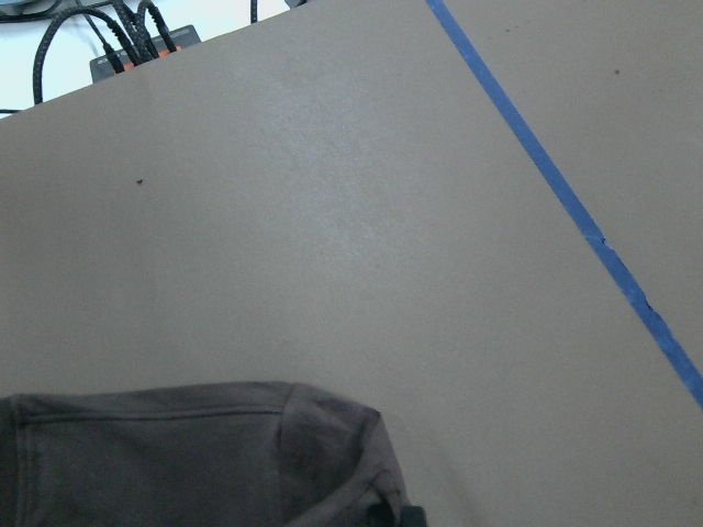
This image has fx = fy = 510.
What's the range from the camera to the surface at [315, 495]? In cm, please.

It's about 23 cm away.

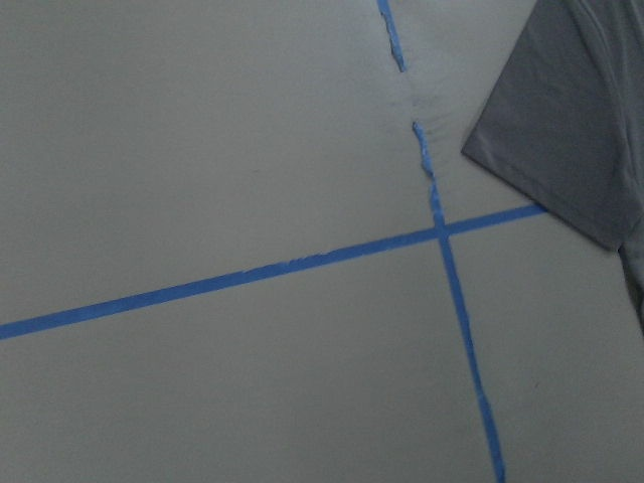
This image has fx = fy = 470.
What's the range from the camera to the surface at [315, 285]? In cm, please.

It's about 37 cm away.

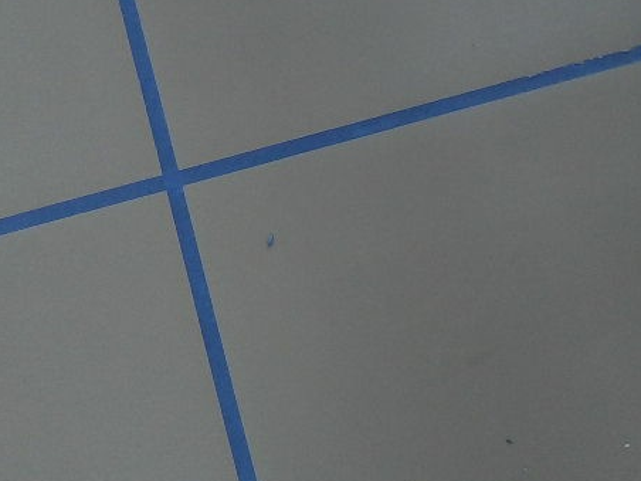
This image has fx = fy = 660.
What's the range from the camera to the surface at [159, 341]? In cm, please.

It's about 40 cm away.

